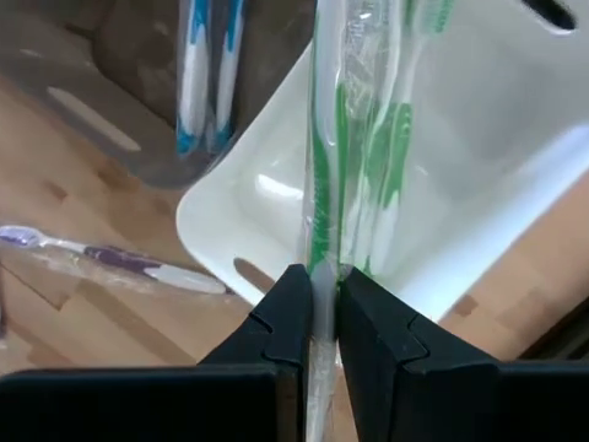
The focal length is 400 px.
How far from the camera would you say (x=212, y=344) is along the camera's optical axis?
307 millimetres

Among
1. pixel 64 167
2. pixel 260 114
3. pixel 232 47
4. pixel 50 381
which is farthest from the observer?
pixel 64 167

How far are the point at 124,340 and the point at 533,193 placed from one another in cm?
30.0

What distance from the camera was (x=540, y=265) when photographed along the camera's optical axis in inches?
10.43

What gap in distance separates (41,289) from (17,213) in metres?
0.063

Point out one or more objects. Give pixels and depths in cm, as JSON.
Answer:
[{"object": "white bin", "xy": [491, 146], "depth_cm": 25.0}, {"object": "green wrapped toothbrush", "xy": [324, 146], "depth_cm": 10.1}]

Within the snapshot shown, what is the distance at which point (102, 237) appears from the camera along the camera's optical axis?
0.298 m

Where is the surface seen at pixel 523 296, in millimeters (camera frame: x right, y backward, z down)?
(156, -271, 51)

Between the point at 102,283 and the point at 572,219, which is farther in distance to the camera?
the point at 102,283

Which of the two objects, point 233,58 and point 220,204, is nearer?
point 220,204

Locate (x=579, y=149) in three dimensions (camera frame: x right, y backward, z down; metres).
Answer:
(0.133, -0.185, -0.034)

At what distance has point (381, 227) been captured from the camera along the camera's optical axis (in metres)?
0.261

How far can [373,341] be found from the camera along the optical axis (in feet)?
0.237

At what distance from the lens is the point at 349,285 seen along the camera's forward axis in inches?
3.56

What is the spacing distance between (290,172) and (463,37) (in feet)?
0.429

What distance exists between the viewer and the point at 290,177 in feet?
0.873

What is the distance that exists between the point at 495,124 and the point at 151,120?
0.222 metres

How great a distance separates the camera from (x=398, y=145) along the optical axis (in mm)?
237
